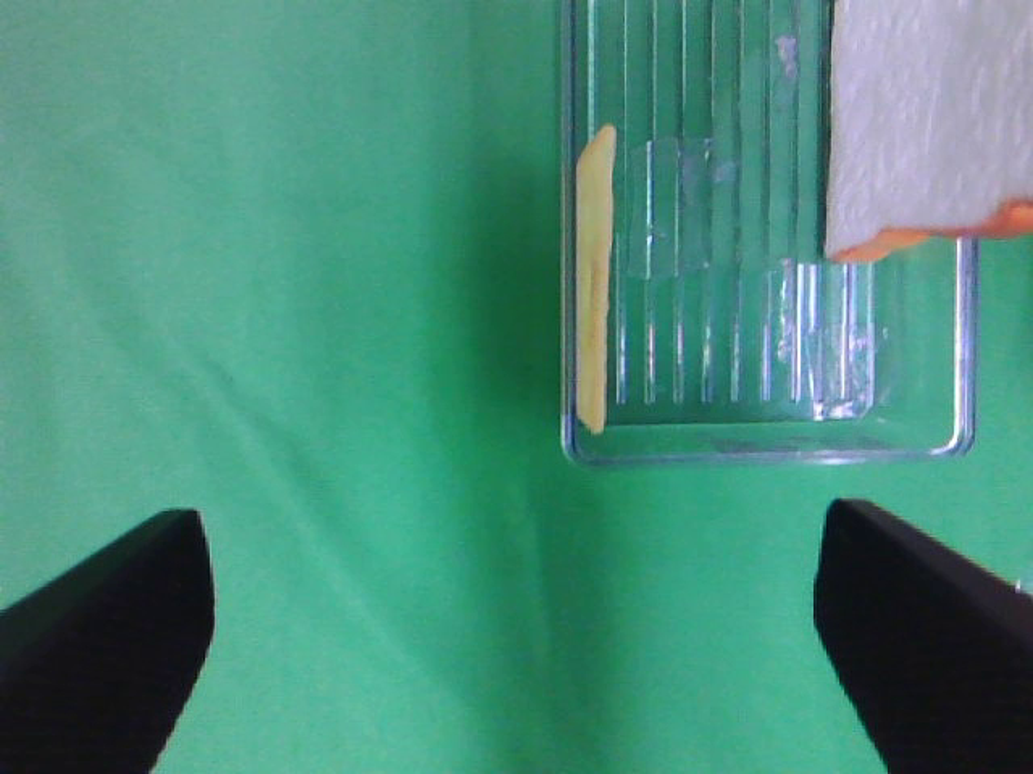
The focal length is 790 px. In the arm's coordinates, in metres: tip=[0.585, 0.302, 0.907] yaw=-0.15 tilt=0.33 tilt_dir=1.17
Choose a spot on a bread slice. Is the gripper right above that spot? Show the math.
Bread slice: at (930, 160)
Where the gripper would land: (464, 414)
Error right in the image ≈ 0.134 m
Error up in the image ≈ 0.086 m
Image right, in the arm's axes = (cos(yaw), sin(yaw)) = (cos(-0.15), sin(-0.15)) = (0.989, -0.149)
Image up, in the arm's axes = (-sin(yaw), cos(yaw)) = (0.149, 0.989)
Move = error right × image right + error up × image up = 0.134 × (0.989, -0.149) + 0.086 × (0.149, 0.989) = (0.145, 0.065) m
Goal = tip + move = (0.585, 0.302) + (0.145, 0.065) = (0.730, 0.367) m
Length of the move = √(0.145² + 0.065²) = 0.159 m
Lined up (within 0.02 m)? 0.159 ≥ 0.02, so no
